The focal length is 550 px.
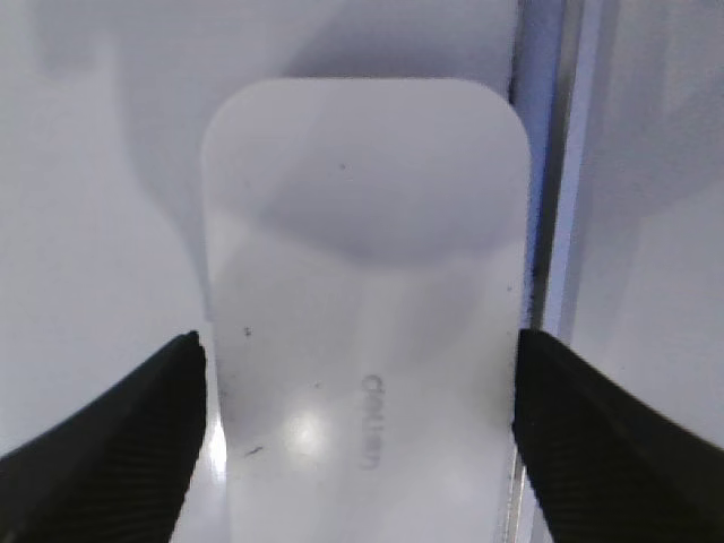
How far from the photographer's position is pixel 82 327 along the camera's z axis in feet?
0.491

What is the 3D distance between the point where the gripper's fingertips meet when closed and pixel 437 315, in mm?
24

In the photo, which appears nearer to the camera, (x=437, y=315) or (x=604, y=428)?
(x=604, y=428)

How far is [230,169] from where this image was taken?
0.330 feet

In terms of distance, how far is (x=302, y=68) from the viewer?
0.128m

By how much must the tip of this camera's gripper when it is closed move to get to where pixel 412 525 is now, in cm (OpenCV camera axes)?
(1.2, 3.5, 0.1)

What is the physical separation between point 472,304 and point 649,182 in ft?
0.251

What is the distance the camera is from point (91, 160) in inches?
5.35

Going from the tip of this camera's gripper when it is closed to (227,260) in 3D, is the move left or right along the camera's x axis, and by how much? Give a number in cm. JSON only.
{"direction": "left", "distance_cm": 2.4}

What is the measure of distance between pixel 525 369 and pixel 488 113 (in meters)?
0.051

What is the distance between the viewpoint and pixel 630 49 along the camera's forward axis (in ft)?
0.457

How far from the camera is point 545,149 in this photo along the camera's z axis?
0.140 metres

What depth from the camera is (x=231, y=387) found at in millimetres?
110

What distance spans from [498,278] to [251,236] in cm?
4.8

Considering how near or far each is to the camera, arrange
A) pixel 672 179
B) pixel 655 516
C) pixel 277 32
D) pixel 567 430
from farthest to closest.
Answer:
pixel 672 179 → pixel 277 32 → pixel 567 430 → pixel 655 516

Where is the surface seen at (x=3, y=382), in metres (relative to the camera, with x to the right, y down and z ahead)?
(-0.099, 0.036, 0.153)

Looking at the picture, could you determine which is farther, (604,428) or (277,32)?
(277,32)

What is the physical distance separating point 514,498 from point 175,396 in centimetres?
12.5

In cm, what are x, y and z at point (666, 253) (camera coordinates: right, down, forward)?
(8.6, 0.1, 15.9)

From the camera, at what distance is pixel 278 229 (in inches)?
4.06

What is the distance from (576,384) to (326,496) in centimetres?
5.8

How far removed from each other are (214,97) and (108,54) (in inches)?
0.97

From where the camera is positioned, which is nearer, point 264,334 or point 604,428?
point 604,428

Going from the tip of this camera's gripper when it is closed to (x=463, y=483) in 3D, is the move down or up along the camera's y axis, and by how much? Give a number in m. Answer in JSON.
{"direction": "down", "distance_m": 0.025}

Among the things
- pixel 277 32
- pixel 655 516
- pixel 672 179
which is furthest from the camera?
pixel 672 179

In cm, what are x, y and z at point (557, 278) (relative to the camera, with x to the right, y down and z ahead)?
(5.5, 0.8, 15.8)

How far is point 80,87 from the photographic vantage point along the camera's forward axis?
12.9 cm
